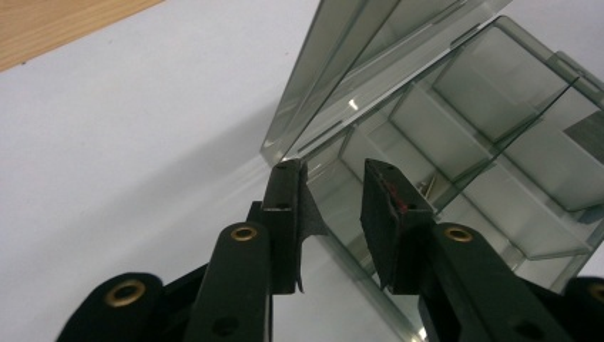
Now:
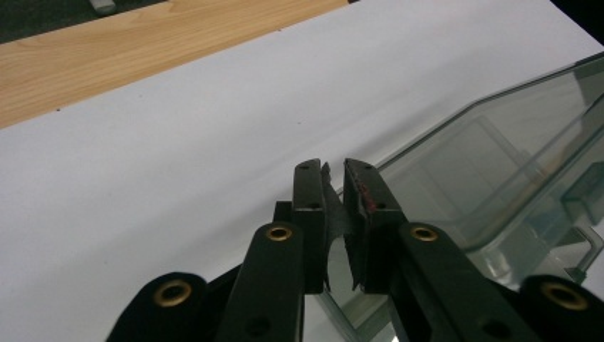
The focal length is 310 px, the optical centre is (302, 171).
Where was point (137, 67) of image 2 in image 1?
[110, 18]
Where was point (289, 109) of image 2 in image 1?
[275, 40]
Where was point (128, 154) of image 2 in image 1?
[101, 102]
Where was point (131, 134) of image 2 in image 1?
[103, 82]
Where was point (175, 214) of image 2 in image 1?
[155, 159]
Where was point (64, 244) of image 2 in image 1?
[38, 197]
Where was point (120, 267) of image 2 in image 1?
[98, 217]
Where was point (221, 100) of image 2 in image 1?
[199, 38]
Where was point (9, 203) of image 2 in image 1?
out of view
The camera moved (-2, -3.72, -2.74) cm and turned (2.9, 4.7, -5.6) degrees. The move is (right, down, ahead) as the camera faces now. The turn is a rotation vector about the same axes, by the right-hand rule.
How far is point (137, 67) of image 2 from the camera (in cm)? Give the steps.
In image 1: (110, 18)
Lens distortion: small
With the camera's turn undone = (110, 18) rotated by (-2.9, -4.7, 5.6) degrees = (94, 10)
Parallax in y = 10 - 67 = -57 px
Pixels from centre = 10 - 171 = -161 px
Depth = (focal length * move down - pixels from centre * move ahead) / parallax = (310 * (-3.72) - (-161) * (-2.74)) / (-57) = (-1153.2 - 441.14) / (-57) = -1594.34 / (-57) = 28.0 cm
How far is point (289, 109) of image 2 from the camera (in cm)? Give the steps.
In image 1: (275, 40)
Lens distortion: small
With the camera's turn undone = (275, 40) rotated by (-2.9, -4.7, 5.6) degrees = (262, 54)
Parallax in y = 54 - 109 = -55 px
Pixels from centre = 54 - 171 = -117 px
Depth = (focal length * move down - pixels from centre * move ahead) / parallax = (310 * (-3.72) - (-117) * (-2.74)) / (-55) = (-1153.2 - 320.58) / (-55) = -1473.78 / (-55) = 26.8 cm
